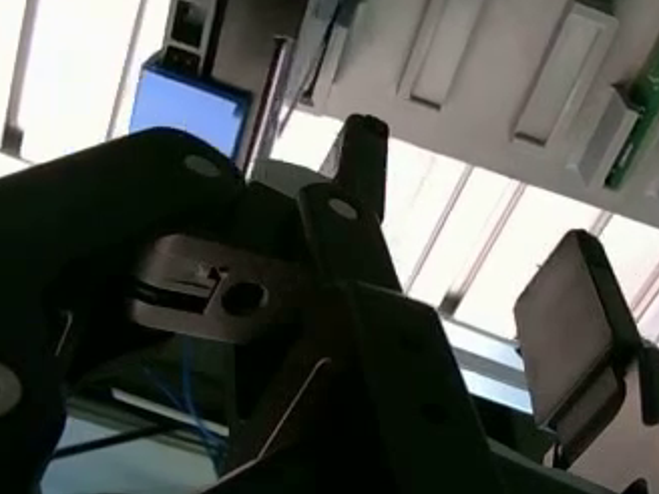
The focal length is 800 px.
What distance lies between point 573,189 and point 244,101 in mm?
198

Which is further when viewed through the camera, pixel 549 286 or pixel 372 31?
pixel 372 31

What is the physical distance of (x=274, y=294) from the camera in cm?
10.6

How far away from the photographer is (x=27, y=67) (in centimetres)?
32.6

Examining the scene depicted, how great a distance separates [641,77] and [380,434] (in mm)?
253

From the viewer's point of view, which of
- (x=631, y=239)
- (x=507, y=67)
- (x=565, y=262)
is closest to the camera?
(x=565, y=262)

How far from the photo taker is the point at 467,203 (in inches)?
13.09

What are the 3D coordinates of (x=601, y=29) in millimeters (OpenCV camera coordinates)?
(97, -77, 275)

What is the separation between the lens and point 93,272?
0.294ft

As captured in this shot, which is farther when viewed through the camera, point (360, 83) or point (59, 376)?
point (360, 83)

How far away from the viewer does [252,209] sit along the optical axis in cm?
11.3

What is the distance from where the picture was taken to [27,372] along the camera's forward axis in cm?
7.1

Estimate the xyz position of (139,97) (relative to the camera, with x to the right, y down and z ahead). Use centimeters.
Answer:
(-3.6, -2.8, 15.6)

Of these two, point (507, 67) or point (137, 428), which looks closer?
point (507, 67)

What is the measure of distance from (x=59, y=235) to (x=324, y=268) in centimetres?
3.2

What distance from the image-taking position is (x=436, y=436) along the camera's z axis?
77 mm

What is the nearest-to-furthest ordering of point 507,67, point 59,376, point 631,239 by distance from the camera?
point 59,376 → point 507,67 → point 631,239

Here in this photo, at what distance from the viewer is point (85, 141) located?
0.339 meters

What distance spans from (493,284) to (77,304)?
0.920ft

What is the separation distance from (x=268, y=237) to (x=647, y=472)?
58 millimetres

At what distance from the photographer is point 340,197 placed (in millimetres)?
120

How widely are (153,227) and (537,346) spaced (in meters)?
0.078

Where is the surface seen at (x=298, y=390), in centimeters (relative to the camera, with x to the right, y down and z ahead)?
(-0.4, 1.7, 9.6)
